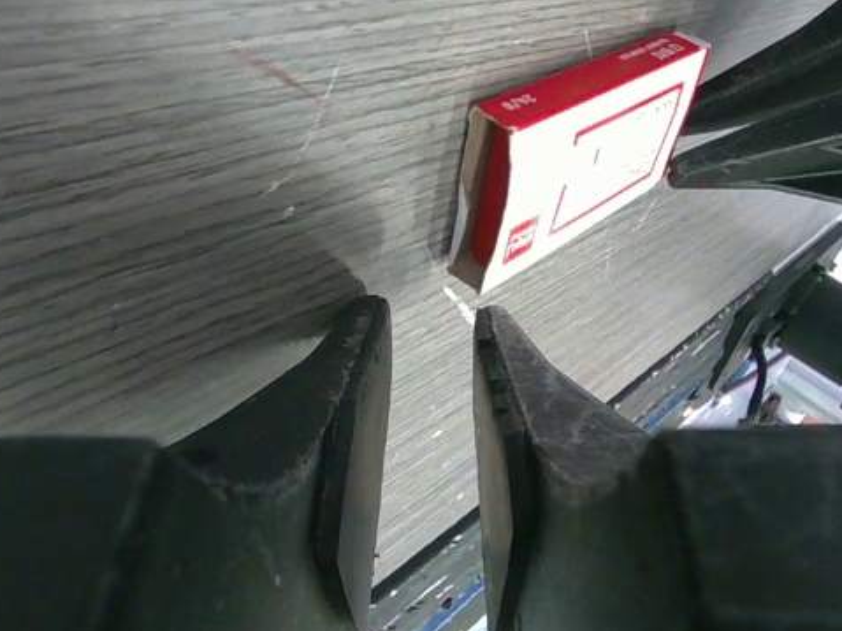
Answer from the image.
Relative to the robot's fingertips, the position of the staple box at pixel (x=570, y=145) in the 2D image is higher.
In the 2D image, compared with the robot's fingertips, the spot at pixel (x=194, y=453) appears lower.
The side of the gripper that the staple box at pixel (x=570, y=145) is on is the right.
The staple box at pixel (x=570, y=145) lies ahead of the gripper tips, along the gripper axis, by 2.6cm.
